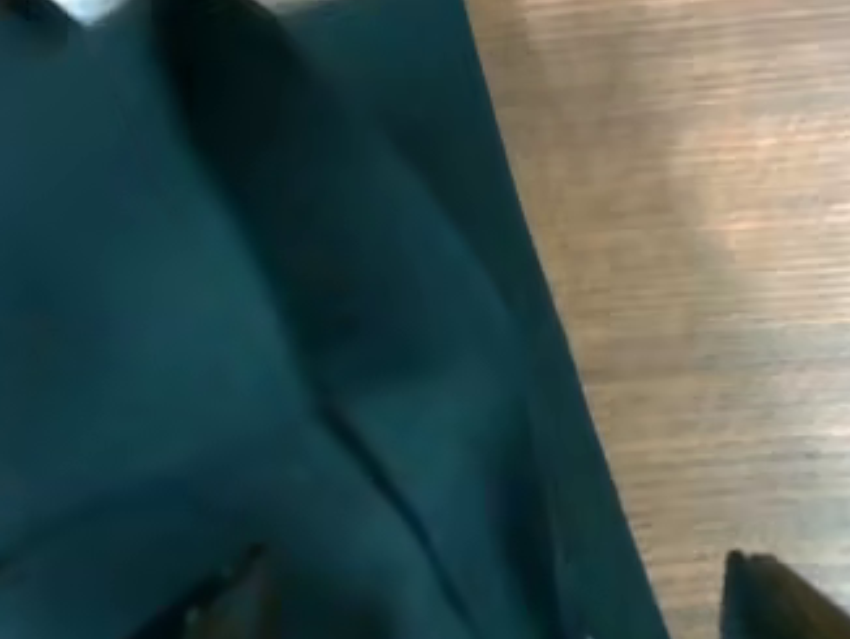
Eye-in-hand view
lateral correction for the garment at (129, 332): left 77 millimetres
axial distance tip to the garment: 73 millimetres
